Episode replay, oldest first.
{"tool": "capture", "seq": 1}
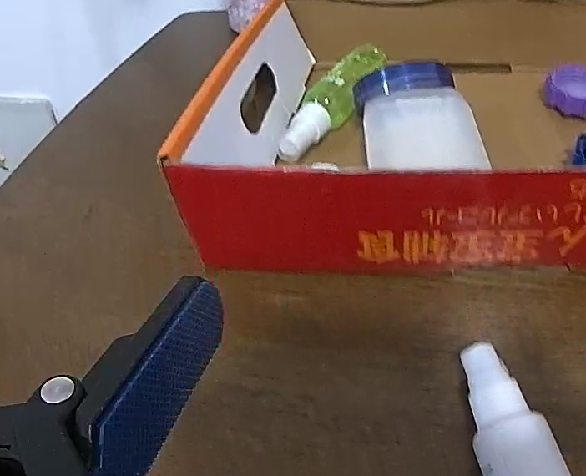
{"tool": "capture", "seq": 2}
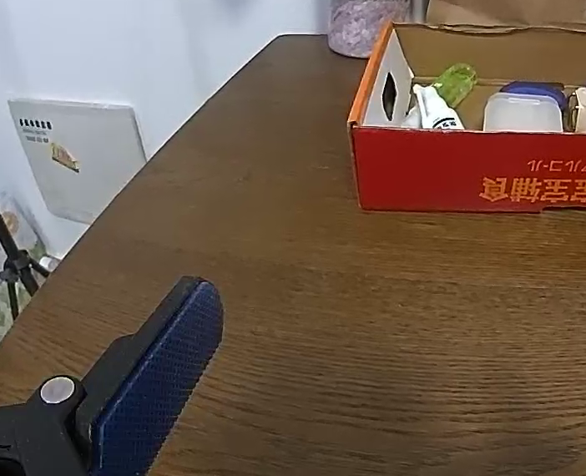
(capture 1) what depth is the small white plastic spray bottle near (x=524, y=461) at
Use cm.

Somewhere near 14.8 centimeters.

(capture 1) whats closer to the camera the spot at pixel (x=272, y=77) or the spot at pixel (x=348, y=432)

The spot at pixel (x=348, y=432), it seems.

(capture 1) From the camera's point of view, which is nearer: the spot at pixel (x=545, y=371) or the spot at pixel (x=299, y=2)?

That would be the spot at pixel (x=545, y=371).

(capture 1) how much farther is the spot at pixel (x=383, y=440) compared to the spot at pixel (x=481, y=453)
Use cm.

The spot at pixel (x=383, y=440) is farther by 3.0 centimeters.

